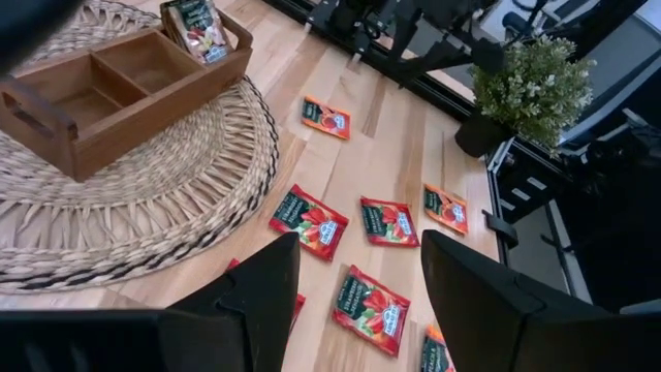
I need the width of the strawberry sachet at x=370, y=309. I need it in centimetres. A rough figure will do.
Around 7 cm
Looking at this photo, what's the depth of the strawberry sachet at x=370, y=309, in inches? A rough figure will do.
Around 13 in
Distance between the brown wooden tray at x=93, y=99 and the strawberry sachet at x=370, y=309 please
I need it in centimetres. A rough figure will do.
Around 33 cm
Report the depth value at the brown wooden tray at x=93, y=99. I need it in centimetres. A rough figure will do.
Around 32 cm
